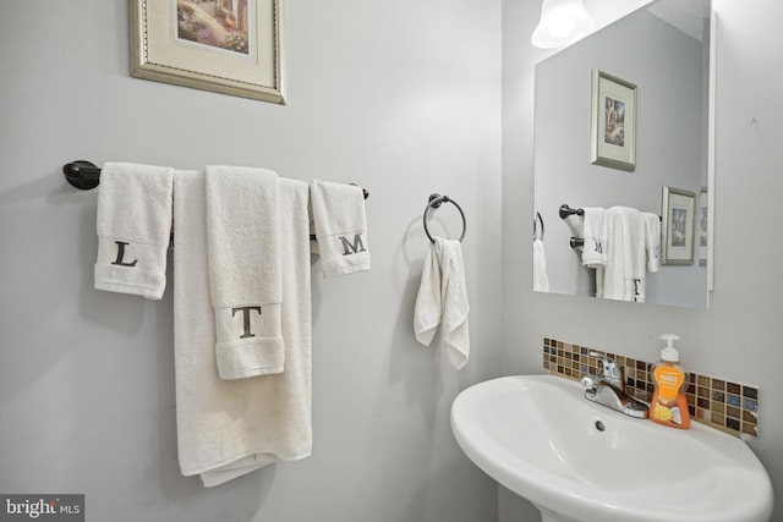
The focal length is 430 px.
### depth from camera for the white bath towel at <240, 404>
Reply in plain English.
Along the camera's viewing axis, the white bath towel at <240, 404> is 34.2 inches out.

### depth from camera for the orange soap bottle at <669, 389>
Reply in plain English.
Along the camera's viewing axis, the orange soap bottle at <669, 389> is 36.5 inches out.

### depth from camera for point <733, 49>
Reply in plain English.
Along the camera's viewing axis, point <733, 49> is 34.2 inches out.

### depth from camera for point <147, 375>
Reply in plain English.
Along the camera's viewing axis, point <147, 375> is 34.3 inches out.

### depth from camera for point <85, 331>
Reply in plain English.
Along the camera's viewing axis, point <85, 331> is 32.4 inches out.

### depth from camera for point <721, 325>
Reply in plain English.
Along the camera's viewing axis, point <721, 325> is 35.0 inches out.

